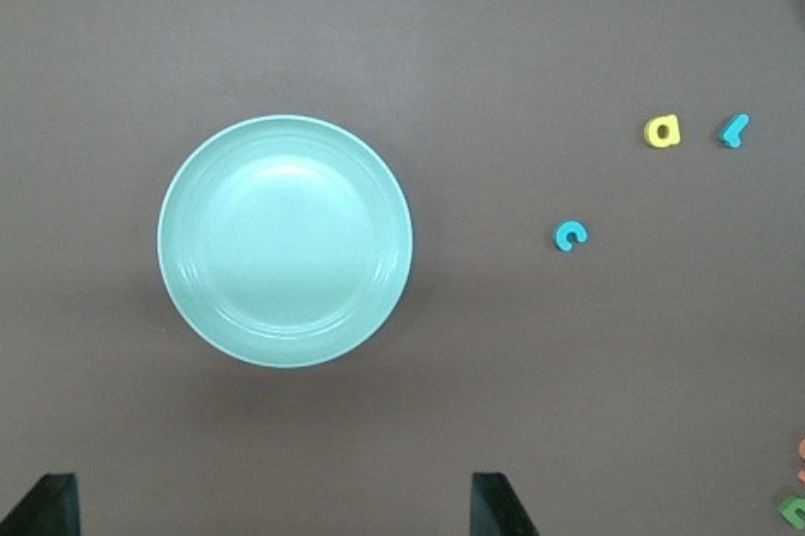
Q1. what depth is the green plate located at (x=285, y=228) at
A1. 0.534 m

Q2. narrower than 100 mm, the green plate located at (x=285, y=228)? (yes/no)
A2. no

